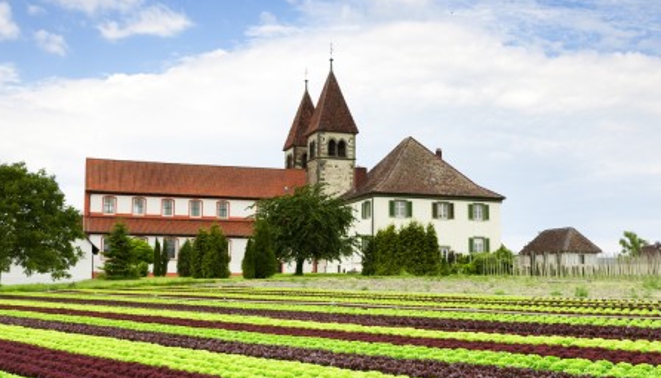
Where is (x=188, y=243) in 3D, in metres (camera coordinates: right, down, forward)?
(-9.68, 3.76, 58.24)

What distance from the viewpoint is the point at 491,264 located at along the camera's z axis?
50.8 meters

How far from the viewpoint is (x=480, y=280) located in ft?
141

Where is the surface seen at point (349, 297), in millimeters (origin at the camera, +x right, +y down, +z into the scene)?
(671, 3885, 30405)

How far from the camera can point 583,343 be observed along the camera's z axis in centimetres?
1426

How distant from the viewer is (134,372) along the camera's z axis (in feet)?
39.2

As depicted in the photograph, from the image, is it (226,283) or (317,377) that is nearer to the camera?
(317,377)

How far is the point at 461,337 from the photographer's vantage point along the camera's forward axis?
15.7 m

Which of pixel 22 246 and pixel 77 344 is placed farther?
pixel 22 246

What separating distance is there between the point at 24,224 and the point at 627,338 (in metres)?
37.0

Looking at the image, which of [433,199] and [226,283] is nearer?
[226,283]

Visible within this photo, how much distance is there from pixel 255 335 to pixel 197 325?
317 centimetres

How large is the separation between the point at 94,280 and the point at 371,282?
879 inches

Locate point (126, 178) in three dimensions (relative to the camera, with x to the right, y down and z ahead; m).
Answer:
(-16.12, -0.82, 67.32)

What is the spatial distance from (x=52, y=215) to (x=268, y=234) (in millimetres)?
12849

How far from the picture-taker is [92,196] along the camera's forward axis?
216ft

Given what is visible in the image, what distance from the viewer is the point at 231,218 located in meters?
69.3

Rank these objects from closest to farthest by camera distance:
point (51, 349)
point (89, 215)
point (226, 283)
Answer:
point (51, 349) < point (226, 283) < point (89, 215)

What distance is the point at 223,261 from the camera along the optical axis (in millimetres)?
53519

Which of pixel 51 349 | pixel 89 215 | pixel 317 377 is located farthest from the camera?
pixel 89 215

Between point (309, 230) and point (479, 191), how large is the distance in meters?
14.2

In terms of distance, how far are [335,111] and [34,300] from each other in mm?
38460

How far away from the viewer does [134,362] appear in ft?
42.7
